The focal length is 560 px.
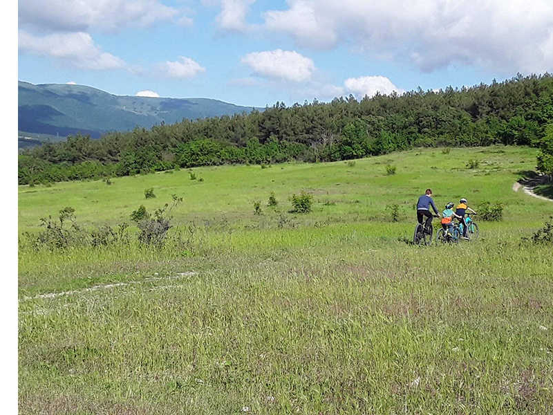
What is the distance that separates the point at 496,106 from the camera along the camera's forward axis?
78.0 meters

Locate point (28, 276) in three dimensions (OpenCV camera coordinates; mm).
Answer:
(-5299, 1472, 12240)

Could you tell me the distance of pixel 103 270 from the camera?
42.1ft

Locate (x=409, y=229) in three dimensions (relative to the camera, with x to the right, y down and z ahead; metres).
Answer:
(5.22, 0.88, 22.03)

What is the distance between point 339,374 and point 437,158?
53.7 m

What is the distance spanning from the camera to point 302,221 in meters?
26.9

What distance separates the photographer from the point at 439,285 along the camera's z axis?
32.9ft

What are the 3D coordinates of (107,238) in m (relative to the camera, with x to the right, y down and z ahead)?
(-4.89, 0.91, 16.50)

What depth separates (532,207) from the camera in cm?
3265

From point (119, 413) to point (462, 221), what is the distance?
576 inches

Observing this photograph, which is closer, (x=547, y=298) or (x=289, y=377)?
(x=289, y=377)

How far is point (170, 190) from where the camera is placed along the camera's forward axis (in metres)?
46.7

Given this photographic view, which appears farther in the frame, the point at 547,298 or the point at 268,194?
the point at 268,194

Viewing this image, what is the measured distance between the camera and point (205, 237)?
19.5m

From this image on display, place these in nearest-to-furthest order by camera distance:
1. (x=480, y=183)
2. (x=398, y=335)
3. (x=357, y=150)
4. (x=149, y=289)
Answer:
(x=398, y=335) → (x=149, y=289) → (x=480, y=183) → (x=357, y=150)

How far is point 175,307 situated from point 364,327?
304 centimetres

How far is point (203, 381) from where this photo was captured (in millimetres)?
5605

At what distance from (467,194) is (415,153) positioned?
27.3 metres

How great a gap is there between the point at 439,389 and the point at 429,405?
0.35 m

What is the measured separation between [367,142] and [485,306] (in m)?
65.7

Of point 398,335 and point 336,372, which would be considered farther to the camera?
point 398,335

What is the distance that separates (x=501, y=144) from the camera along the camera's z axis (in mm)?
63306

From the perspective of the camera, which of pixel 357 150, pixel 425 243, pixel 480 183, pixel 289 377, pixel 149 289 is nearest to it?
pixel 289 377
